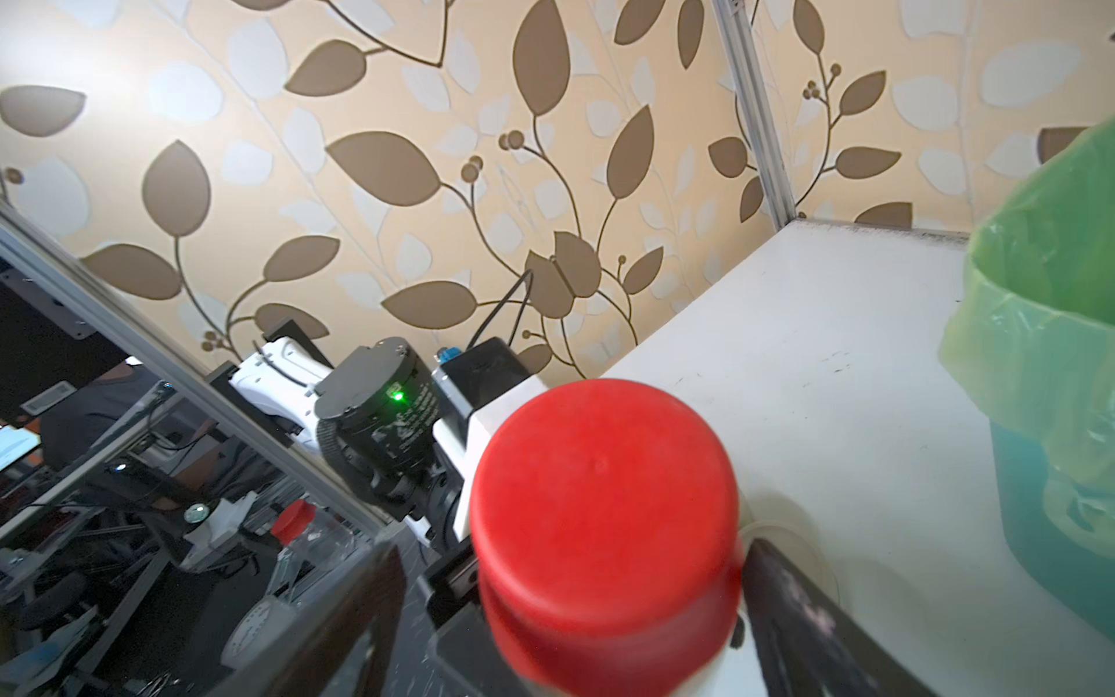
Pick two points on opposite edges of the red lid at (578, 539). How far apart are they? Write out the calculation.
Physical size ≈ 5.7 cm
Opposite edges: (474, 546), (736, 530)
Size in the image = √((736 − 474)² + (546 − 530)²) = 262 px
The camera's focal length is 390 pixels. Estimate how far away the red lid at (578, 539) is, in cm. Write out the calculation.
Depth = focal length × physical size / size in the image = 390 × 5.7 / 262 = 8.5 cm
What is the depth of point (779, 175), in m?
0.792
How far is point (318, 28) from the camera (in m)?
0.529
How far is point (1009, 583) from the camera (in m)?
0.292
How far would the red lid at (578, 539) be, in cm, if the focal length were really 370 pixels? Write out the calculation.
Depth = focal length × physical size / size in the image = 370 × 5.7 / 262 = 8.0 cm
